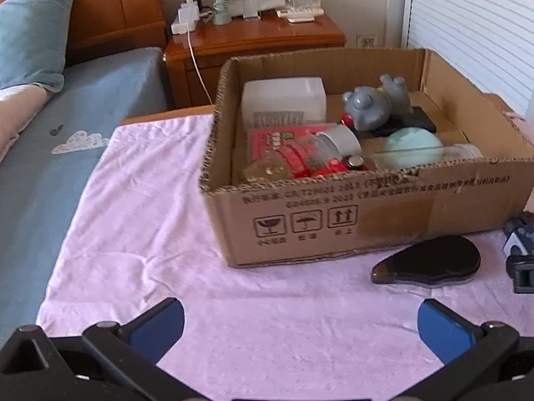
The white plastic container near x=290, y=100 sits 336 millimeters from the camera.
Judging from the image, the white plastic container near x=290, y=100 is about 82 millimeters long.
Along the camera's viewing axis, the cardboard box is 234 millimeters out.
